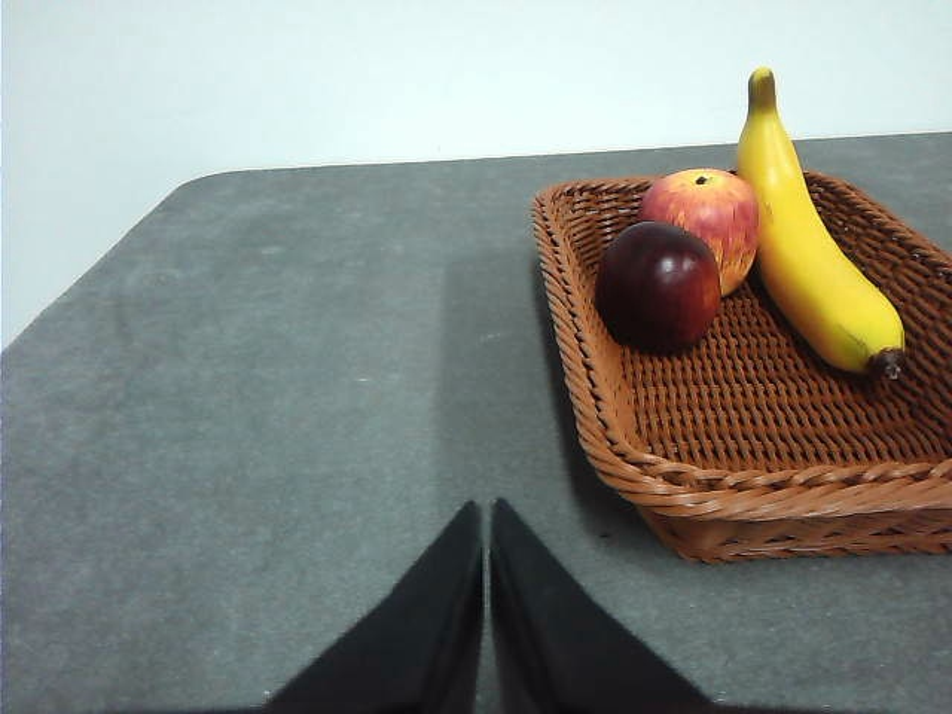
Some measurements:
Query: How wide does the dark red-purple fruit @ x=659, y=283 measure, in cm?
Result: 6.1 centimetres.
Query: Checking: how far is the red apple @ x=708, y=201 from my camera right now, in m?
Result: 0.368 metres.
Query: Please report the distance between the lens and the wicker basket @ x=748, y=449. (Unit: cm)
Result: 29.5 centimetres.
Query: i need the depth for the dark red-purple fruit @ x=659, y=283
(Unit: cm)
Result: 32.9 centimetres.
